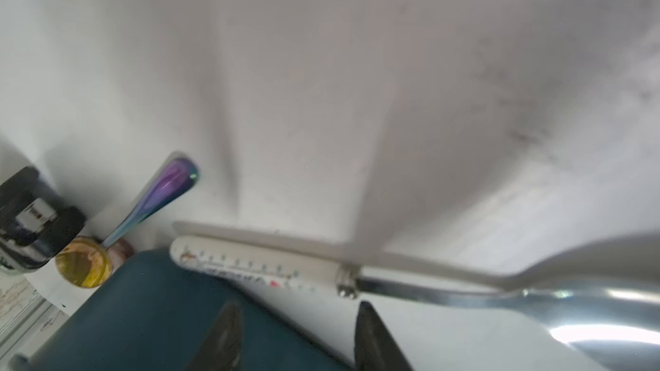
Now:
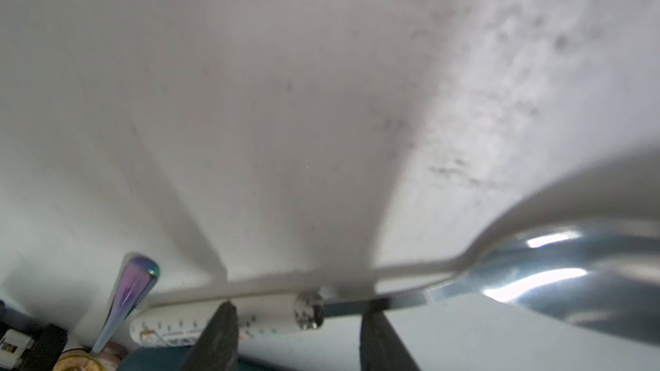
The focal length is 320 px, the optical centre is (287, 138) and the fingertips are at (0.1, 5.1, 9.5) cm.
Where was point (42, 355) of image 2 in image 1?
[60, 231]
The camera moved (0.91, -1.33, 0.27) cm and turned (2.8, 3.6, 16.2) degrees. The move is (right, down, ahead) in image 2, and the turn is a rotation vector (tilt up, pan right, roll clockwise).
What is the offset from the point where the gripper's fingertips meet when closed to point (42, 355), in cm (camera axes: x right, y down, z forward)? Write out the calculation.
Same point in image 1: (60, 231)
Lens distortion: small, but non-square pixels can throw off triangulation
Estimated depth ≈ 17.4 cm
Right of the camera ≈ -13.4 cm
Down from the camera ≈ 11.0 cm
Offset = (right, down, depth) − fingertips = (-13.4, 11.0, 17.4) − (0.1, 5.1, 9.5) = (-13.5, 5.9, 7.9) cm
Between the fingers? no
